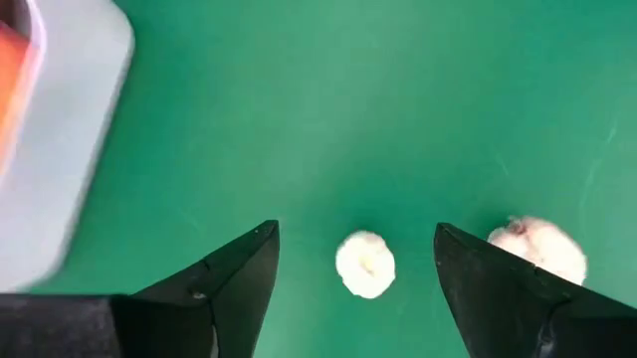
(1) Is the gap between the camera and the spot at pixel <295, 111> smaller than 10 inches?
Solution: yes
(2) Are the camera and the spot at pixel <452, 326> separated by more than 10 inches?
Solution: no
(3) What distance separates the spot at pixel <452, 326> from the spot at pixel <285, 221>?
Solution: 4.7 inches
(4) If I'm looking through this camera, how far away is the spot at pixel <78, 278>?
Solution: 8.3 inches
(5) Order the spot at pixel <285, 221> and the spot at pixel <581, 296> by distance to the camera: which is closest?
Solution: the spot at pixel <581, 296>
(6) What's the depth of the spot at pixel <396, 253> in this frame?
Solution: 7.7 inches
(7) Can you tell how far the spot at pixel <463, 117> is from the camera?
Solution: 7.5 inches
